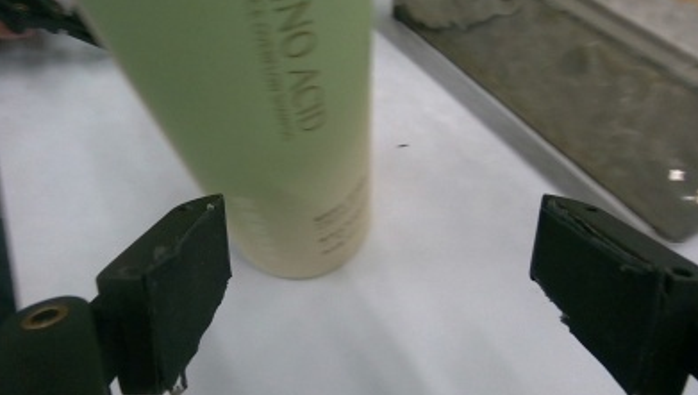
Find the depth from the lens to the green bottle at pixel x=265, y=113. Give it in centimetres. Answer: 10.4
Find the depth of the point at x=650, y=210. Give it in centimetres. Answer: 19.9
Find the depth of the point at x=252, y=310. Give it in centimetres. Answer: 19.6
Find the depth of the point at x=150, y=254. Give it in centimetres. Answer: 6.9
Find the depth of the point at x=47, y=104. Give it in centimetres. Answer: 28.4
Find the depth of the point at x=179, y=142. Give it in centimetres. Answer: 11.8
